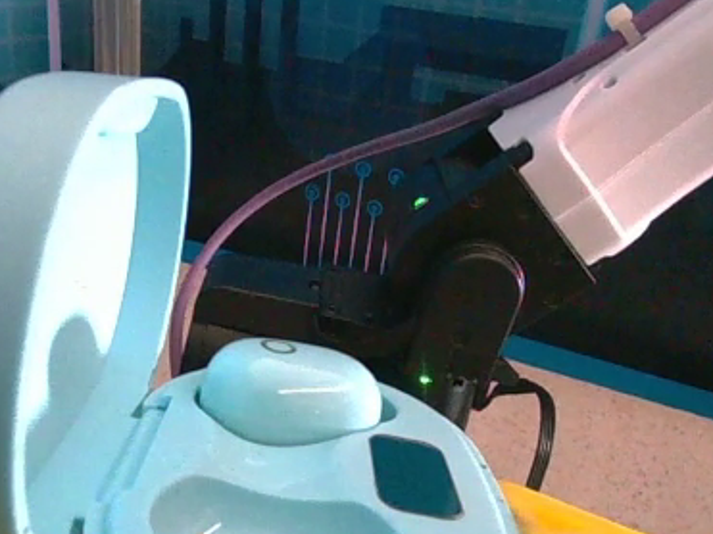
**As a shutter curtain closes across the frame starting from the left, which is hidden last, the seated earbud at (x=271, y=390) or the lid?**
The seated earbud.

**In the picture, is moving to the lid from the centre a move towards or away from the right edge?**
Away from.

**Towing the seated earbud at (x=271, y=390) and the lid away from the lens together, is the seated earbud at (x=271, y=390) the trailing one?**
No.

